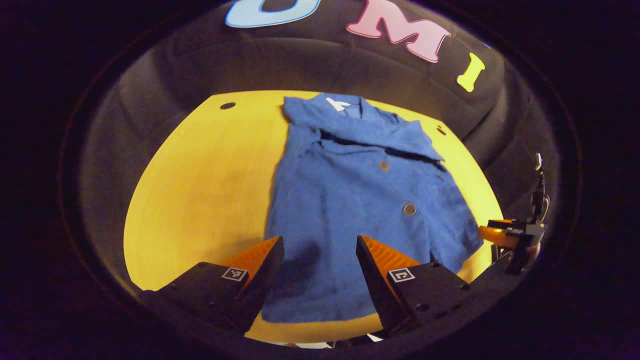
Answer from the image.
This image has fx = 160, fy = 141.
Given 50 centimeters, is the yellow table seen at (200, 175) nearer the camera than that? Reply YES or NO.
YES
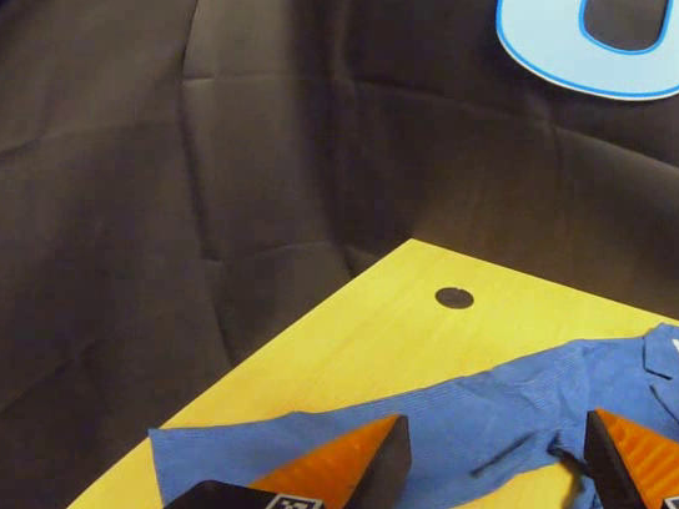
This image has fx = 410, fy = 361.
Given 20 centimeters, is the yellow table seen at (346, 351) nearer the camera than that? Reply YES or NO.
NO
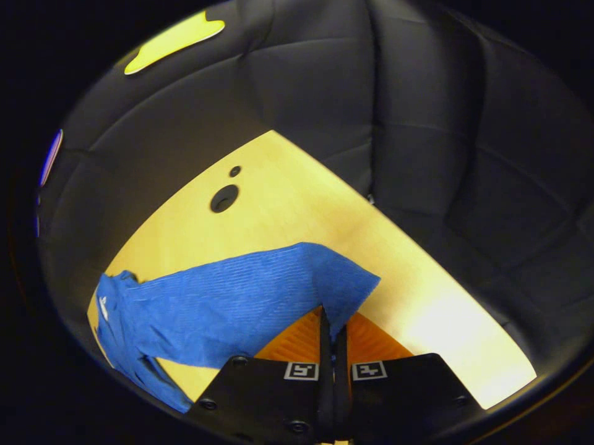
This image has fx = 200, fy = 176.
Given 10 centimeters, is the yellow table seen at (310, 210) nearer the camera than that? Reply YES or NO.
NO
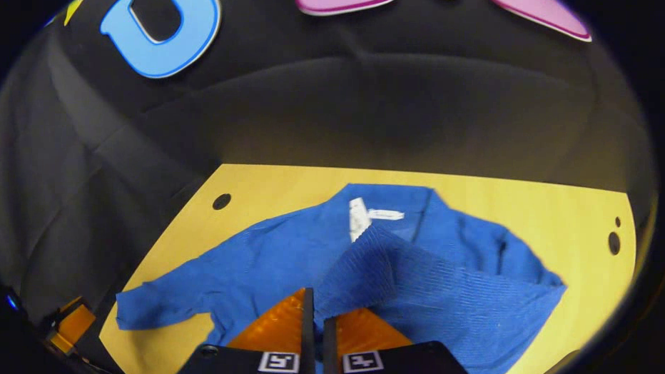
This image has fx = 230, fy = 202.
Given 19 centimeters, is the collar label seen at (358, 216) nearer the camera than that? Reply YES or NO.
NO
